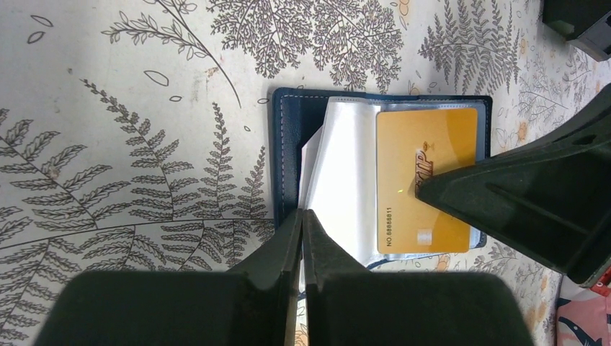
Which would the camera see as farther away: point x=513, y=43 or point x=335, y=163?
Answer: Point x=513, y=43.
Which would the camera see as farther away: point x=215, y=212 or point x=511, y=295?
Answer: Point x=215, y=212.
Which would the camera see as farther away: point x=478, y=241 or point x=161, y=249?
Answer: Point x=478, y=241.
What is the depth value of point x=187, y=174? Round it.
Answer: Approximately 12 cm.
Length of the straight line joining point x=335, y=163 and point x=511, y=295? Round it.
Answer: Approximately 13 cm.
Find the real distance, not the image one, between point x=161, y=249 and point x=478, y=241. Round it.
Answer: Approximately 17 cm.
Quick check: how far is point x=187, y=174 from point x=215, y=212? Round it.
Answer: Approximately 2 cm.
